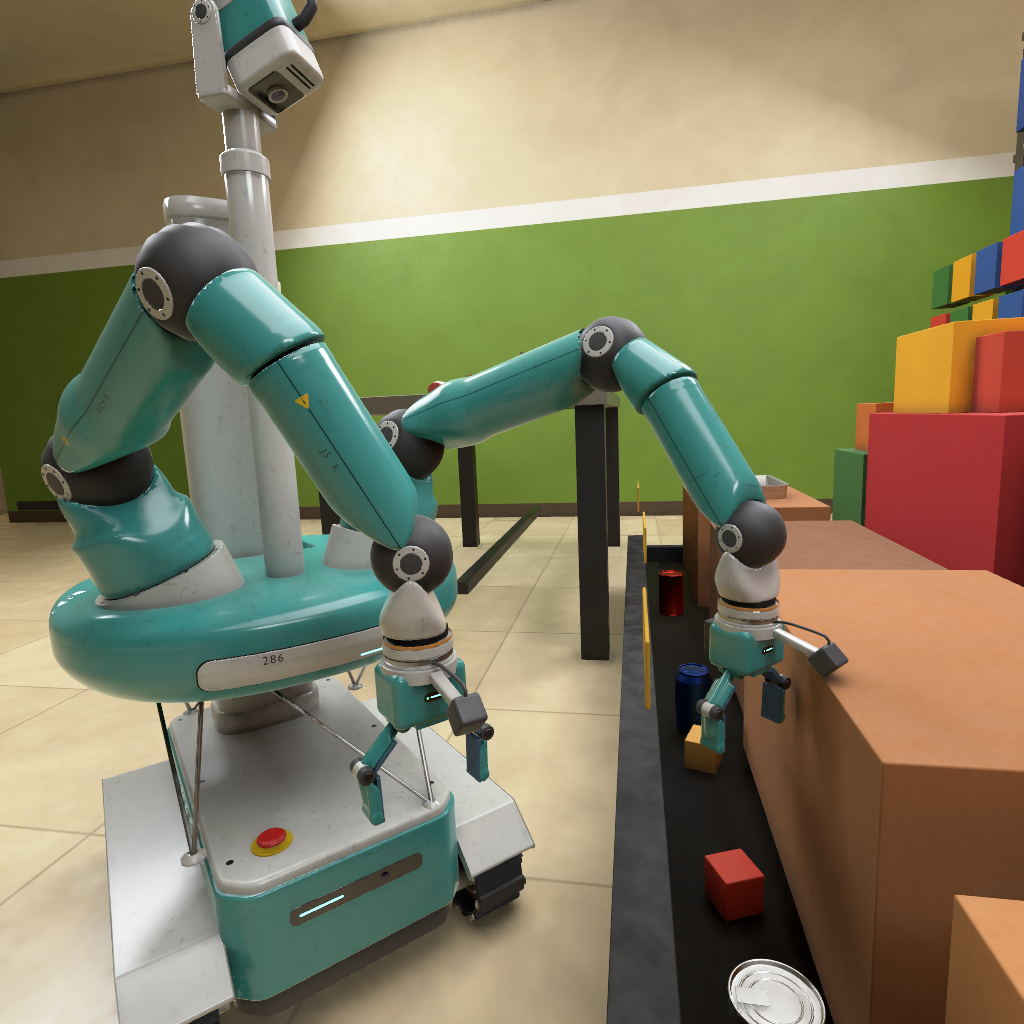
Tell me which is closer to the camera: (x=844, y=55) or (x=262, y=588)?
(x=262, y=588)

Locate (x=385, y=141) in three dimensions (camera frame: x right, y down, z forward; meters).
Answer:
(-0.842, -2.467, 4.192)

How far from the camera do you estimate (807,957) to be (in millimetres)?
680

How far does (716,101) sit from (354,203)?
94.05 inches

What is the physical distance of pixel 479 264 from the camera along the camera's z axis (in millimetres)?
4203

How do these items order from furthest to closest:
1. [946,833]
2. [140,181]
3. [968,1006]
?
1. [140,181]
2. [946,833]
3. [968,1006]

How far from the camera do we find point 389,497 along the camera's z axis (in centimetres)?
51.6

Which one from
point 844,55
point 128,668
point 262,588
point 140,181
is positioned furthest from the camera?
point 140,181

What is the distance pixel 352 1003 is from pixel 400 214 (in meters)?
4.380

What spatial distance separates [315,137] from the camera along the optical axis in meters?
4.274

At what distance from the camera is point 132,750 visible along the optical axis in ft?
4.664

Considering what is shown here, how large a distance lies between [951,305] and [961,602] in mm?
2858

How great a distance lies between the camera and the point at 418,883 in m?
0.799

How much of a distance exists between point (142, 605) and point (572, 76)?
4.338m

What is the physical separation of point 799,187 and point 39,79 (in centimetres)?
527.6

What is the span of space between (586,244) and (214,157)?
8.894 ft

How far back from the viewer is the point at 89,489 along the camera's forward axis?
2.278ft

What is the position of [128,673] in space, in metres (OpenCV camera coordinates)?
(-0.419, 0.176, 0.687)

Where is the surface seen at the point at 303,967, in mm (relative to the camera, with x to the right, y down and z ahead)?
(-239, 523, 722)

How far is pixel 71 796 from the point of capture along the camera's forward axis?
125.1cm

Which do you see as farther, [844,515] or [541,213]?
[541,213]

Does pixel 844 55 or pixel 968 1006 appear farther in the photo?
pixel 844 55

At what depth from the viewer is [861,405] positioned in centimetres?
217.1
